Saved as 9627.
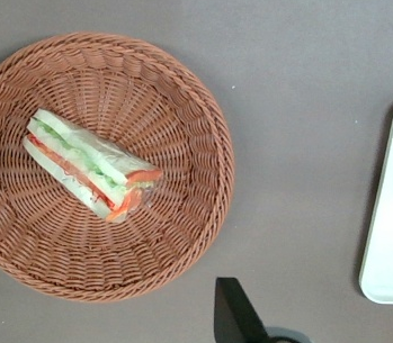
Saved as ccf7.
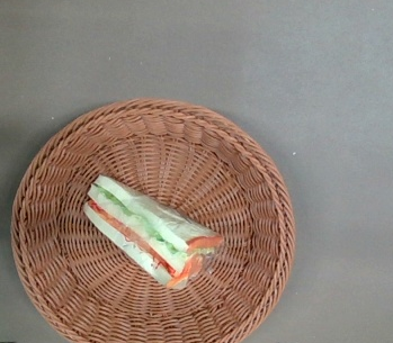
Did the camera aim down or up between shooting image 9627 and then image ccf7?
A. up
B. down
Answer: A.
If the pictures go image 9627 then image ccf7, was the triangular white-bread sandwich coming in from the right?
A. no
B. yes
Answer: A.
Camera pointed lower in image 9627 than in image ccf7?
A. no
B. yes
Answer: B.
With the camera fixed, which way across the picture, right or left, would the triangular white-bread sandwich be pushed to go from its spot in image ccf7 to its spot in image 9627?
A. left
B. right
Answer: A.
